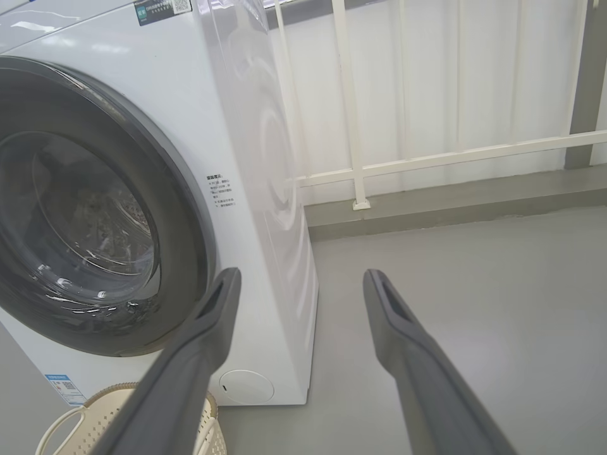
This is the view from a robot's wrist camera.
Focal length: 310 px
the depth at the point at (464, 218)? approx. 123.5 centimeters
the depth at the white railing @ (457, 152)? approx. 130.1 centimeters
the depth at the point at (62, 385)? approx. 66.0 centimeters
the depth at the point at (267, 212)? approx. 50.6 centimeters
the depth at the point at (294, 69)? approx. 126.7 centimeters
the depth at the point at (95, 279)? approx. 54.3 centimeters
